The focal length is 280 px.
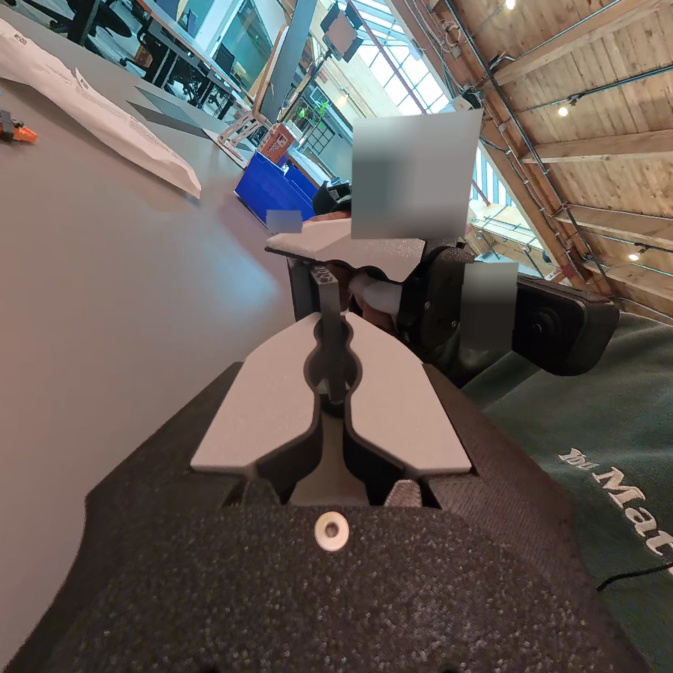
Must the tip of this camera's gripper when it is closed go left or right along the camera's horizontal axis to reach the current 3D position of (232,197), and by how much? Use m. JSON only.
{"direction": "left", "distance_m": 0.228}

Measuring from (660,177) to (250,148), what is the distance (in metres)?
4.386

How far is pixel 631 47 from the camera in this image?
2.474 meters

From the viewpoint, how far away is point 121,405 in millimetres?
168

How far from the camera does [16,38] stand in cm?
36.1

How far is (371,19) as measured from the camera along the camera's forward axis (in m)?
4.672

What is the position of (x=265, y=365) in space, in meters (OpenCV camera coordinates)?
(-0.023, 0.009, 0.092)

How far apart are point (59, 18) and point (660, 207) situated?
6.288 meters

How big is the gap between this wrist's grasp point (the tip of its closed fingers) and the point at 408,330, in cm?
7.4

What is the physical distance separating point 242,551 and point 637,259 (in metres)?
6.228

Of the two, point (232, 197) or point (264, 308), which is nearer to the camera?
point (264, 308)

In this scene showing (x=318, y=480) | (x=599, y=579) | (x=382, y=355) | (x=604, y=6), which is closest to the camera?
(x=382, y=355)

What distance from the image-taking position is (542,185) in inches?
180.55

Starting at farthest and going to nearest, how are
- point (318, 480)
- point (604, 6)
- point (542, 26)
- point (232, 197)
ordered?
point (542, 26)
point (604, 6)
point (232, 197)
point (318, 480)

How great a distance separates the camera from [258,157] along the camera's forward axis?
62.7 centimetres

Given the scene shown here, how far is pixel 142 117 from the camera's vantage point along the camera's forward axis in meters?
0.570

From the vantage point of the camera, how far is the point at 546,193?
464.6 cm

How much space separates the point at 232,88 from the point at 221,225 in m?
4.902

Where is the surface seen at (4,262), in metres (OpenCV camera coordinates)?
(-0.205, -0.046, 0.174)

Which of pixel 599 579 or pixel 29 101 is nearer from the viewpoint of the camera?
pixel 599 579

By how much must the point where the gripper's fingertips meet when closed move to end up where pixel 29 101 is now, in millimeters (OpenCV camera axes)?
(-330, -244, 161)

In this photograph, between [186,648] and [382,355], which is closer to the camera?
[186,648]

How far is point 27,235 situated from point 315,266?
0.219 metres

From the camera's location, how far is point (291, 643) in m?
0.038

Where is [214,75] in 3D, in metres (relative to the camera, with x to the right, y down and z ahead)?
(-1.484, -3.166, 3.431)

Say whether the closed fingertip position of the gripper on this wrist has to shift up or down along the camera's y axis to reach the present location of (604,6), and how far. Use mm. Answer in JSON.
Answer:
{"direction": "up", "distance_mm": 2808}

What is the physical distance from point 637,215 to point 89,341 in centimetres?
563.7
